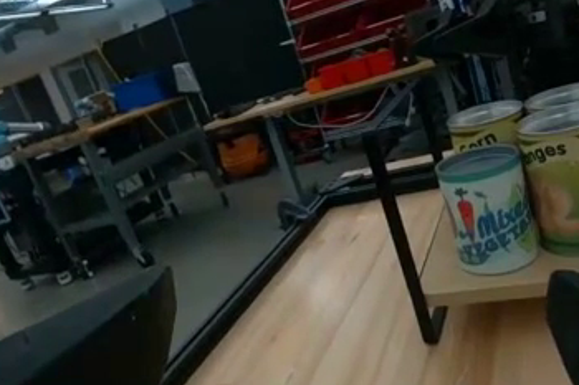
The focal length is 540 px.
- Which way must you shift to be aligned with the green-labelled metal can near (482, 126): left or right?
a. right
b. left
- a. right
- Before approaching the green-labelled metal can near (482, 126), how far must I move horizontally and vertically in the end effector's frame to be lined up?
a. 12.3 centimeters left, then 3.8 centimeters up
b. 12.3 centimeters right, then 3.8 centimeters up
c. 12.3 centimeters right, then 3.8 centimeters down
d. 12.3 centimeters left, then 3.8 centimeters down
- c. 12.3 centimeters right, then 3.8 centimeters down
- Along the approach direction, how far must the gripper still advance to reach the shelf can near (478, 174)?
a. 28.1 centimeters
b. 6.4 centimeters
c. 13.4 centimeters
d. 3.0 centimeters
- a. 28.1 centimeters
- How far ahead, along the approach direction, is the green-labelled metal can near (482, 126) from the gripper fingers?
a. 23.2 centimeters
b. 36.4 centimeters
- b. 36.4 centimeters
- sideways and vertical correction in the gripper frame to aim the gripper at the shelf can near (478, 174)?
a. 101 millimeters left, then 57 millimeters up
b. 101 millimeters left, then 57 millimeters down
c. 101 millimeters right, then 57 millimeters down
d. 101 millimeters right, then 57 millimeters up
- c. 101 millimeters right, then 57 millimeters down
